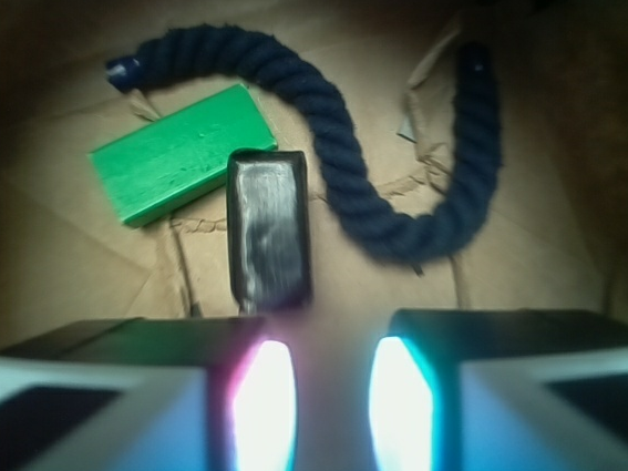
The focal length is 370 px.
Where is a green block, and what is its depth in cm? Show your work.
Position in the image: (172, 161)
Edge pixels: (108, 193), (261, 116)
Span in the image = sqrt((261 - 108)^2 + (193 - 116)^2) = 171 px
Physical span: about 6.2 cm
Depth = focal length * physical span / span in the image = 370 * 6.2 / 171 = 13.4 cm
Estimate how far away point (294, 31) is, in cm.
15.4
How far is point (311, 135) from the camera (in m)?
0.15
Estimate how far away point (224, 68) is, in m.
0.15
